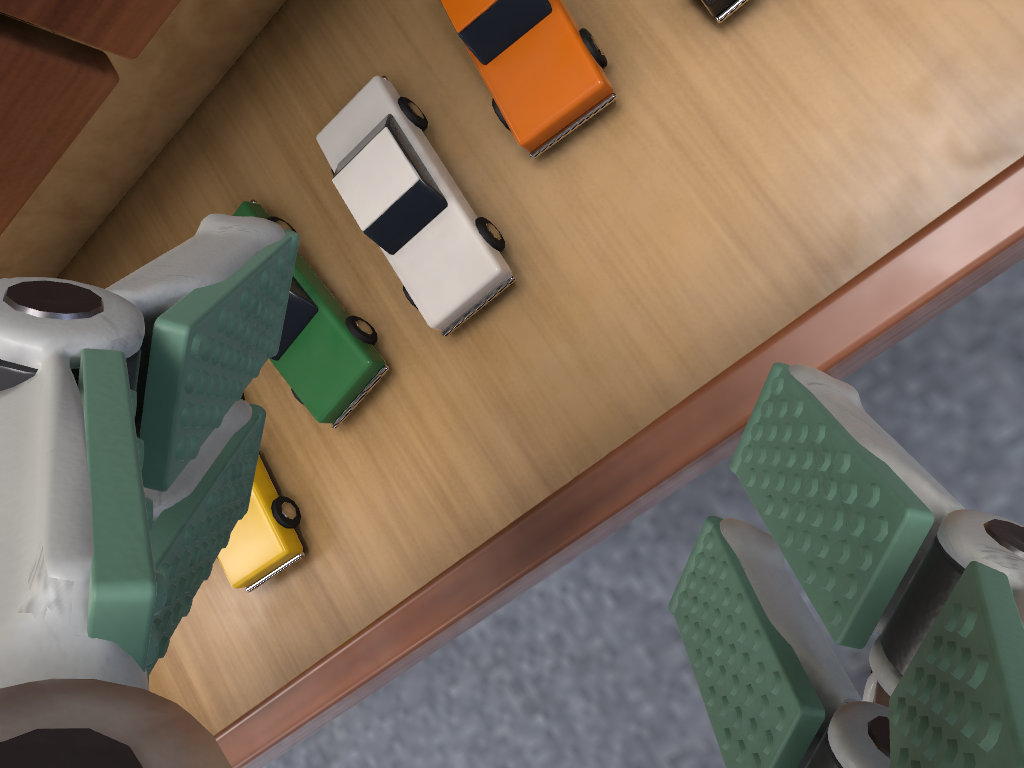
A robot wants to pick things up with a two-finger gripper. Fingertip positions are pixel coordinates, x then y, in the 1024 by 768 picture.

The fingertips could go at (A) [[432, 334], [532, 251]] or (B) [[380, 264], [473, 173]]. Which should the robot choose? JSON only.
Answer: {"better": "B", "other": "off_balance"}

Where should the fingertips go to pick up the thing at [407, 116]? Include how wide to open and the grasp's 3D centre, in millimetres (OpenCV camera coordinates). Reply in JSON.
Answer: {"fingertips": [[368, 246], [472, 156]], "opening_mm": 82, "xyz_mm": [-52, -101, 470]}

